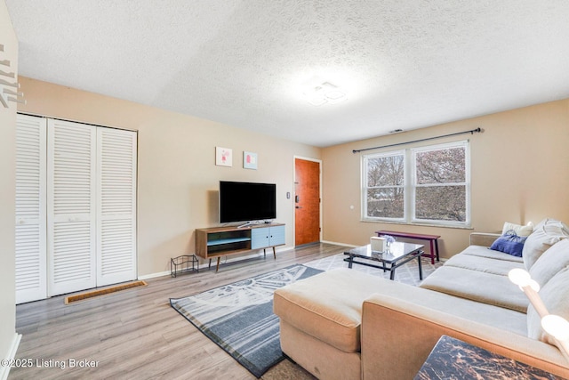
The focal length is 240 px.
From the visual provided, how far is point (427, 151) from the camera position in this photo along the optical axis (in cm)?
445

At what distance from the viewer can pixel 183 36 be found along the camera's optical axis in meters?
1.95

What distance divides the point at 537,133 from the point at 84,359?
5.61 metres

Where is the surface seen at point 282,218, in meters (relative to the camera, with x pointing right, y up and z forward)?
(-0.05, -0.61, 5.09)

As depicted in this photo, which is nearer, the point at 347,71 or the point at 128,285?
the point at 347,71

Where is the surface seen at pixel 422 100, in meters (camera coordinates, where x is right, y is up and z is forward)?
(1.83, 1.19, 3.15)

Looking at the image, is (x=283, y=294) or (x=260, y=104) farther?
(x=260, y=104)

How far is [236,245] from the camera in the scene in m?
4.18

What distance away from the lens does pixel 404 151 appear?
4.68 metres

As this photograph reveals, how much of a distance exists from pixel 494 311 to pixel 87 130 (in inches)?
169

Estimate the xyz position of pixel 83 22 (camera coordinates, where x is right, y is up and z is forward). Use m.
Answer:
(-1.53, 1.27, 1.81)

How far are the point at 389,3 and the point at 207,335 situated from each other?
9.36 feet

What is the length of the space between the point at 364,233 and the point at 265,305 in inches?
131

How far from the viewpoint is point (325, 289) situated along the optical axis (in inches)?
66.7

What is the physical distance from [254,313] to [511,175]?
13.6 feet

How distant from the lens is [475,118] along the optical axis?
387cm

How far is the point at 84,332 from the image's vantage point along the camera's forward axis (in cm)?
203

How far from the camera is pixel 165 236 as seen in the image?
11.5 ft

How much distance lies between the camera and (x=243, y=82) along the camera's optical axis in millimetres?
2697

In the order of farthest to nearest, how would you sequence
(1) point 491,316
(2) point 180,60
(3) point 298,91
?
(3) point 298,91 → (2) point 180,60 → (1) point 491,316

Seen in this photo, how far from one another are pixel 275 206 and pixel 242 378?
3.28 metres

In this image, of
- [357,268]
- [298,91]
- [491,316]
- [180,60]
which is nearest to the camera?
[491,316]

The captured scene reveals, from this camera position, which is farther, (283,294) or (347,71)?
(347,71)
